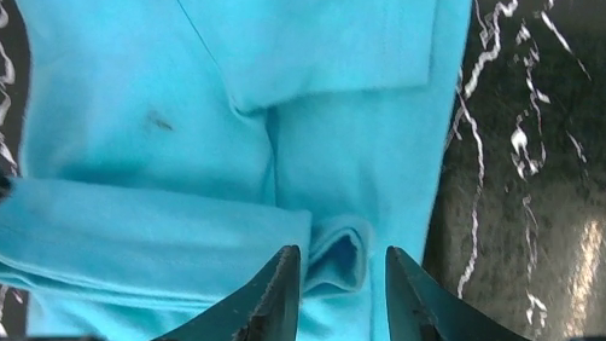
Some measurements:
Q: lateral offset of the turquoise cloth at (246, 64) from the end effector's fingertips. Measure in millimetres.
left by 36
Project the fingertip-to-turquoise cloth vector onto the approach axis: how long is it? Measure in millimetres. Leave out the unit.
75
